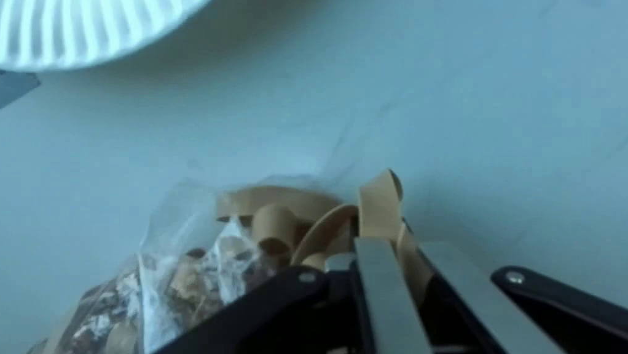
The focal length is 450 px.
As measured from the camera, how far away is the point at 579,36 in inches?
6.45

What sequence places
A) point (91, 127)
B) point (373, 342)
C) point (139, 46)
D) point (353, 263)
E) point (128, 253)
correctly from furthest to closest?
point (128, 253), point (91, 127), point (139, 46), point (353, 263), point (373, 342)

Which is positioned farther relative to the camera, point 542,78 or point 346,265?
point 542,78

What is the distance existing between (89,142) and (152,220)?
45 mm

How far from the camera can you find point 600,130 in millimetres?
176

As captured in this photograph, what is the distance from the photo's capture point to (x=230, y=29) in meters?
0.172

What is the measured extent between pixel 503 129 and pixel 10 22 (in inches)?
7.59

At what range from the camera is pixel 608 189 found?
0.607 feet

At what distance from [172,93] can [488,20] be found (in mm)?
124

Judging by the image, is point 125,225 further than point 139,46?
Yes

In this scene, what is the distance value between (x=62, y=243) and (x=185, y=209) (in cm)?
7.1

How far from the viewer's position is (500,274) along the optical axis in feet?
0.414

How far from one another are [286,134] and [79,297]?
145 mm

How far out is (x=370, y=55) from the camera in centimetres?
17.2

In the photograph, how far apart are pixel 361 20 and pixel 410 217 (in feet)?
0.278

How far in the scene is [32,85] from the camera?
18.9 cm

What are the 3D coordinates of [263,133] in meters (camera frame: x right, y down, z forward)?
(-0.021, -0.018, 0.188)

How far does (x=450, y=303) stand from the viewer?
0.111 meters

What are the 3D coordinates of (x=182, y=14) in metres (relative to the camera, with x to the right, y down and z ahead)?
(-0.045, -0.055, 0.153)

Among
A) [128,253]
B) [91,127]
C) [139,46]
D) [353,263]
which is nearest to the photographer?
[353,263]

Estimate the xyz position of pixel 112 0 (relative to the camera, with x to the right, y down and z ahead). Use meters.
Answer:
(-0.072, -0.063, 0.159)

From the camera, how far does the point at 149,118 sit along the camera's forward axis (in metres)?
0.190

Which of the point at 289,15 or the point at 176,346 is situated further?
the point at 289,15
